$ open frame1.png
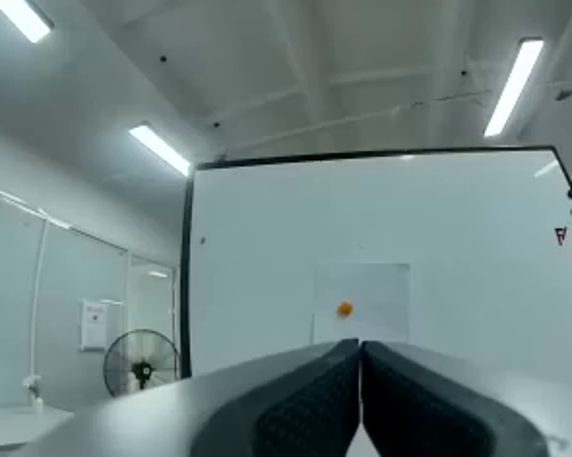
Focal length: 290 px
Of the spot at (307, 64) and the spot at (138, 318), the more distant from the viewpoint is the spot at (138, 318).
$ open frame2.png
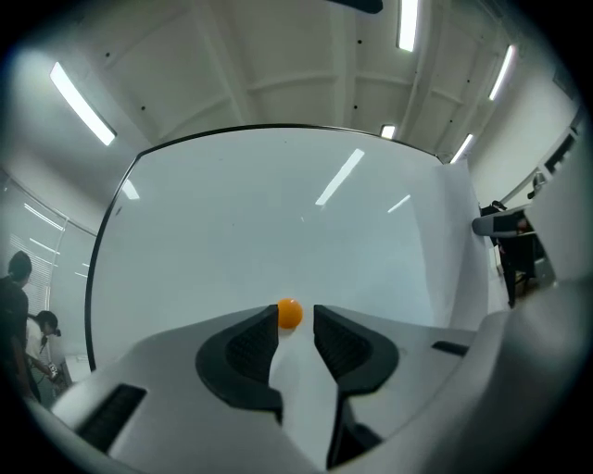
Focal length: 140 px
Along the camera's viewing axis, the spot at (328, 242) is 0.17 m out.
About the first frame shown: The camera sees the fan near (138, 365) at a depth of 3.48 m.
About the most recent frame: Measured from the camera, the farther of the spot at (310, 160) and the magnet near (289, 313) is the spot at (310, 160).
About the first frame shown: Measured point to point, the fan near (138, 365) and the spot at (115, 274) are 1.15 m apart.
